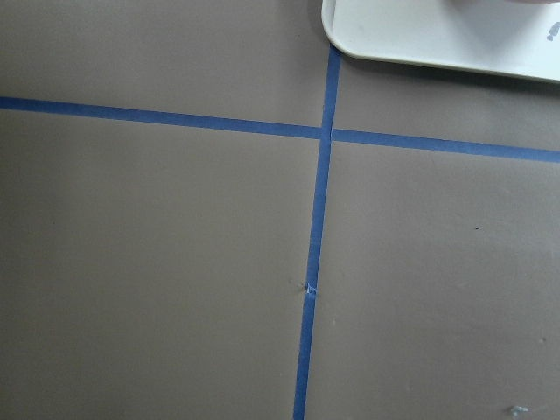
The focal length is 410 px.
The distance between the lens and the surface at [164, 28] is 33.7 cm.
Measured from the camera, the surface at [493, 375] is 35.7 cm away.
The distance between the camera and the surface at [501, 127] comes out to 34.3 cm.
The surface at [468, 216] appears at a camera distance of 34.8 cm.
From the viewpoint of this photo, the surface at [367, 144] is 34.4 cm away.
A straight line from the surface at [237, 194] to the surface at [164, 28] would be 15.0 cm long.
